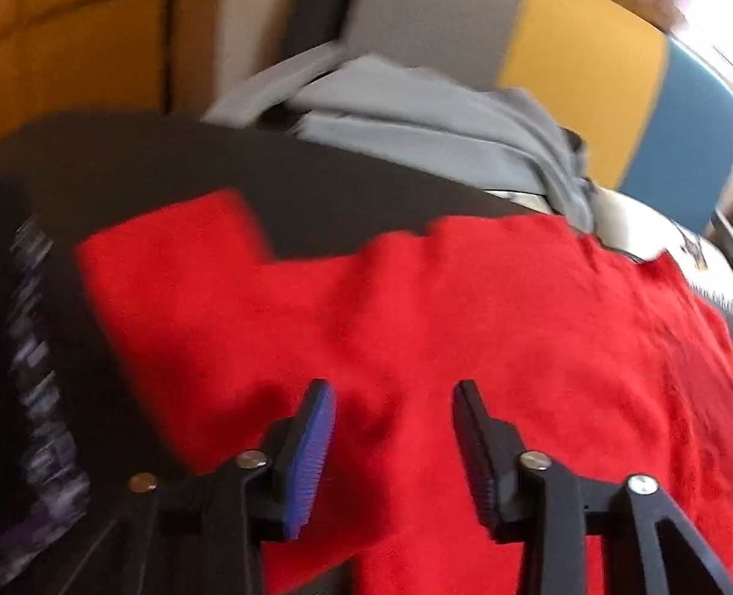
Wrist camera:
depth to the spot at pixel x=581, y=265 - 28 centimetres
depth at the sleeve @ x=170, y=267 - 18 centimetres
the spot at pixel x=314, y=19 camera distance - 73 centimetres
depth at the spot at pixel x=709, y=320 - 29 centimetres
lens-to-spot at pixel x=613, y=329 distance - 24 centimetres
closest to lens, the spot at pixel x=462, y=81 or the spot at pixel x=400, y=105 - The spot at pixel x=400, y=105
direct distance the sleeve @ x=170, y=267–the spot at pixel x=248, y=475 - 14 centimetres
depth of the spot at pixel x=248, y=475 - 7 centimetres
